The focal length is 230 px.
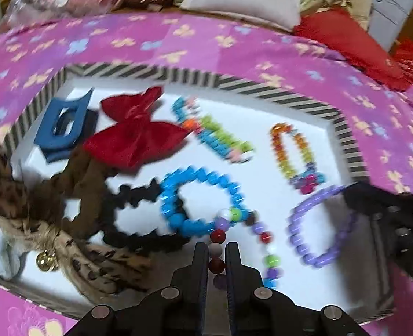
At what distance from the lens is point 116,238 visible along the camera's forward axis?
12.5cm

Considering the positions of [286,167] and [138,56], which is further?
[138,56]

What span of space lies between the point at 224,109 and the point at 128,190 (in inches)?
5.40

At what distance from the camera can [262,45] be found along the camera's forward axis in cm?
35.6

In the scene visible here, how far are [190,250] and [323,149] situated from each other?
0.183 meters

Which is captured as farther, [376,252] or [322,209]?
[322,209]

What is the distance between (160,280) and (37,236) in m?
0.087

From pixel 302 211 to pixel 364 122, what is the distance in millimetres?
245

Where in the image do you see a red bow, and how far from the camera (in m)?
[135,136], 0.167 m

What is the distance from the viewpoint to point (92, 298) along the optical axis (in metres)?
0.107

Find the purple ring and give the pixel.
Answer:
[293, 238]

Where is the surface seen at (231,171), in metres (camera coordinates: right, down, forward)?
(0.021, 0.003, 0.191)

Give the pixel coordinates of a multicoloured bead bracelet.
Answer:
(265, 236)

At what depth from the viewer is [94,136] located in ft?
0.522

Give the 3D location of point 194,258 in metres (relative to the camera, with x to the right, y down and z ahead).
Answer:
(-0.006, 0.043, 0.102)

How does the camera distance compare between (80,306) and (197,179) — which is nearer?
(80,306)

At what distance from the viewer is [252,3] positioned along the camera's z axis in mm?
580

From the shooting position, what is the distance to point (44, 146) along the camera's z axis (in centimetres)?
14.9

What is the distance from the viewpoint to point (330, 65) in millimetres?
417

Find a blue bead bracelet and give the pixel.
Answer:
(197, 197)

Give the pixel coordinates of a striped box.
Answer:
(254, 86)

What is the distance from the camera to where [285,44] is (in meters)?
0.362

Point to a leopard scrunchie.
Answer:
[19,197]
